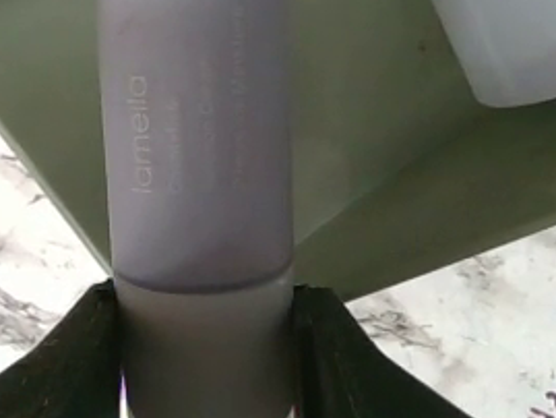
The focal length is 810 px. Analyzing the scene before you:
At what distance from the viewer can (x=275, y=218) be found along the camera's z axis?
132 millimetres

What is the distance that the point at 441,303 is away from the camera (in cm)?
26.5

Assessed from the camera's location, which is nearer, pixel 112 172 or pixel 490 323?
pixel 112 172

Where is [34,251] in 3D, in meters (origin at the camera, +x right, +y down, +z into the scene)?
(-0.113, 0.020, 0.371)

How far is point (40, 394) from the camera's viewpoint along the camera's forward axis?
9.3 cm

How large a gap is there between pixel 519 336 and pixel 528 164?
4.93 inches

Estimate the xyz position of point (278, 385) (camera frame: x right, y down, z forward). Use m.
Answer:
(0.000, 0.030, 0.139)

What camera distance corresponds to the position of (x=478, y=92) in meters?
0.155

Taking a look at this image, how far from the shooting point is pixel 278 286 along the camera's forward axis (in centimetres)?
13.4

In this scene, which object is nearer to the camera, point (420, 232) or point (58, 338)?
point (58, 338)

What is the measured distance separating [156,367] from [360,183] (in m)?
0.084

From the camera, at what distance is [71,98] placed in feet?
0.585

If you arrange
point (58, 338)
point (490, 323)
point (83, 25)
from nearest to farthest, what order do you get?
point (58, 338), point (83, 25), point (490, 323)

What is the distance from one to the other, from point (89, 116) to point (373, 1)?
70 mm

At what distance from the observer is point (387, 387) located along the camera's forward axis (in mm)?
95

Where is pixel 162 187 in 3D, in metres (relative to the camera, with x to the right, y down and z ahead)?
(-0.018, -0.003, 0.123)

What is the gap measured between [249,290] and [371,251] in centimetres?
3.6

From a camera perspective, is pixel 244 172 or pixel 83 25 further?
pixel 83 25

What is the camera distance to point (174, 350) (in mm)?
131

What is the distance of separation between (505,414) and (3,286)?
0.252 m

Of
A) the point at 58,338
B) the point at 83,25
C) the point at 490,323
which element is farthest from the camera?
the point at 490,323

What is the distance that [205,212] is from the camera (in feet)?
0.408

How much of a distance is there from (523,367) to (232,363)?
157 millimetres
